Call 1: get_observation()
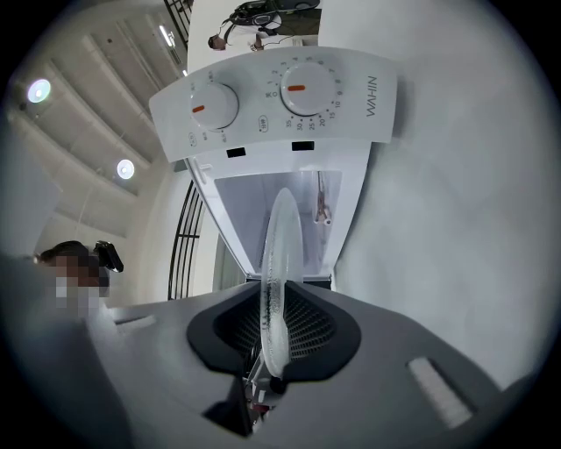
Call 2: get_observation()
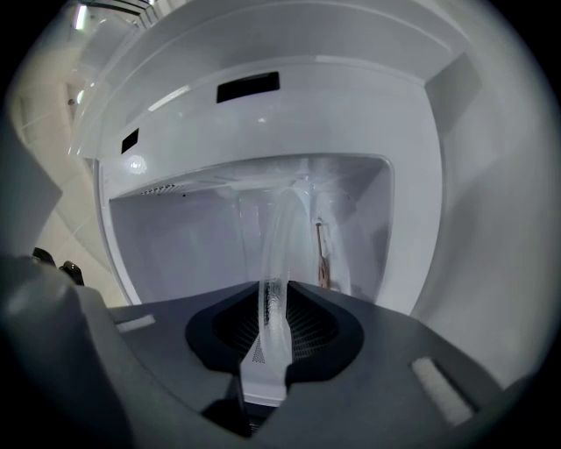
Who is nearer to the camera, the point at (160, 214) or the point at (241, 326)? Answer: The point at (241, 326)
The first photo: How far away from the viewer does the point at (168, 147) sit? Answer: Roughly 10.4 centimeters
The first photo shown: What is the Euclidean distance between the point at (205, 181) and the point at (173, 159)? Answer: Roughly 5.6 centimeters
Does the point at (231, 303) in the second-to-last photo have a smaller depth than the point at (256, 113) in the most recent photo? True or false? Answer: False
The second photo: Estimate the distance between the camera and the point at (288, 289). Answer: Roughly 9.7 centimeters
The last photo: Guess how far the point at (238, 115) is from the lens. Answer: Roughly 3.8 centimeters
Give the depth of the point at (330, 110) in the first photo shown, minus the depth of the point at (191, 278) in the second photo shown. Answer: -6.4 centimeters
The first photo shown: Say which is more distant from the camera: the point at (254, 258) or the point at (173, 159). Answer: The point at (254, 258)
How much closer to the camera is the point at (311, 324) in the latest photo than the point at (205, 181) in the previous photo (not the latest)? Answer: 9.4 centimeters
